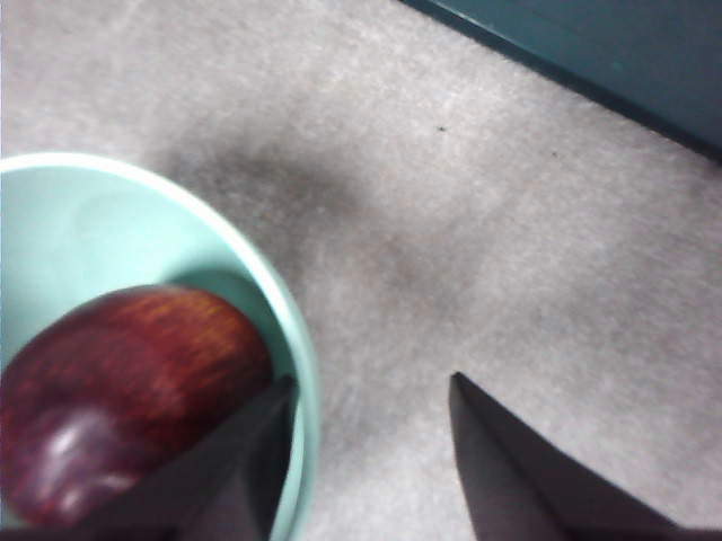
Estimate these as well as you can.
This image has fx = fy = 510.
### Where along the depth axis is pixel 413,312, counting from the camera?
15.6 cm

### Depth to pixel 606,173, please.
15.0 cm

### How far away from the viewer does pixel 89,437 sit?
9.7 cm

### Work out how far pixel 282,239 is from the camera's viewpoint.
16.2 cm

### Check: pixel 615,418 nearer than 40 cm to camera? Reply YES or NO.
YES

